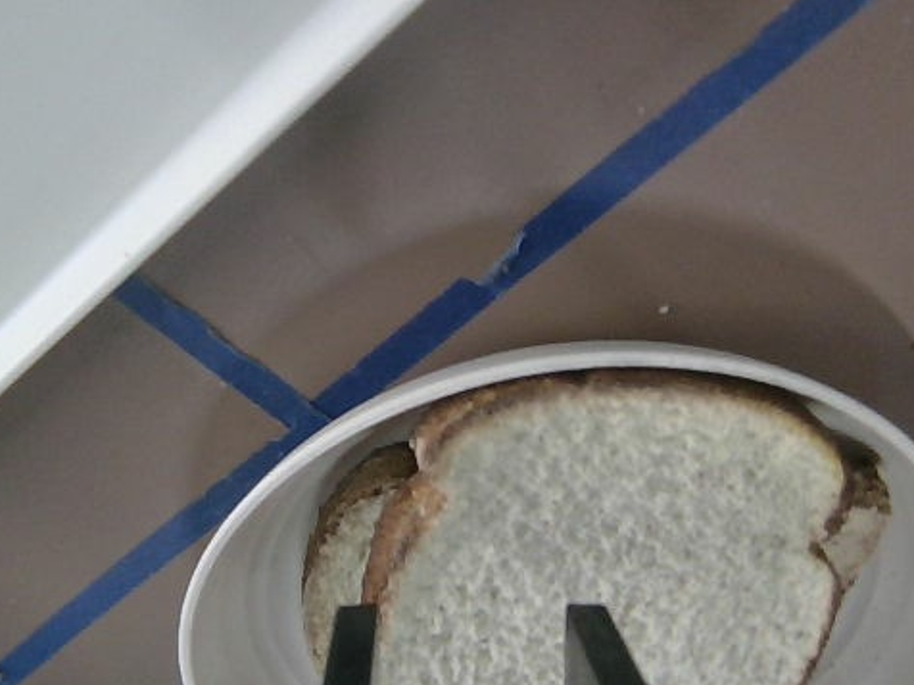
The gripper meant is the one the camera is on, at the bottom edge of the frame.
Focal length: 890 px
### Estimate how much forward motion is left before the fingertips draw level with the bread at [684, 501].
I'd say 2.8 cm.

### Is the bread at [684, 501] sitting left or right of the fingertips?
Right.

